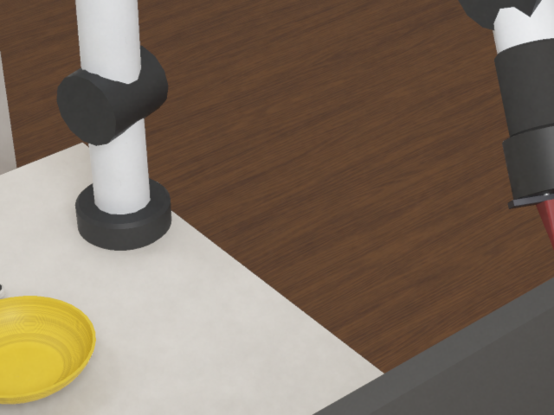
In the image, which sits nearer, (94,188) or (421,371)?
(421,371)

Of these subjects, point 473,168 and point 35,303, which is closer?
point 35,303

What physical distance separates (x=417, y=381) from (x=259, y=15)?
3167 mm

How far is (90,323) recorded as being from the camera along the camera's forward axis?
131.7 cm

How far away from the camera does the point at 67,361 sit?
1.315 meters

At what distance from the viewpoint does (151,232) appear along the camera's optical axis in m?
1.467

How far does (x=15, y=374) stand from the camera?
4.280 ft

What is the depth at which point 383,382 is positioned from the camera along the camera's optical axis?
79.9 centimetres

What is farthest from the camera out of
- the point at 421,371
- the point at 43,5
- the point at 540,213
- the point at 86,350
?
the point at 43,5

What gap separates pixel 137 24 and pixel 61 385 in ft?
1.196

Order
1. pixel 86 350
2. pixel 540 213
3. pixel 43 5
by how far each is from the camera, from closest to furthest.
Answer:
pixel 540 213 < pixel 86 350 < pixel 43 5

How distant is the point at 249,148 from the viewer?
3.319 m

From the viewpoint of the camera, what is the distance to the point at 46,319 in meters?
1.350

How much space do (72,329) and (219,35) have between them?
2.532 m

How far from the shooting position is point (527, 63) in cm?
118.2

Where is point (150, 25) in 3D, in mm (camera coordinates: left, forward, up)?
(353, 3854, 507)

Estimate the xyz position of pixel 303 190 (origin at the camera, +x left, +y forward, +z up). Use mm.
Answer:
(-60, 3167, 39)

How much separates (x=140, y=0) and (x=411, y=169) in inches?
45.27

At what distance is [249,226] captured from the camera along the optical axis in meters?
3.054

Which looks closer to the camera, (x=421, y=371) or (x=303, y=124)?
(x=421, y=371)

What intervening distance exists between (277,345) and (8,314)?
264 mm

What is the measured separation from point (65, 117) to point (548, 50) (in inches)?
19.87

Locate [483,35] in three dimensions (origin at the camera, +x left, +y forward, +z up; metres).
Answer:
(-0.564, 3.779, 0.469)
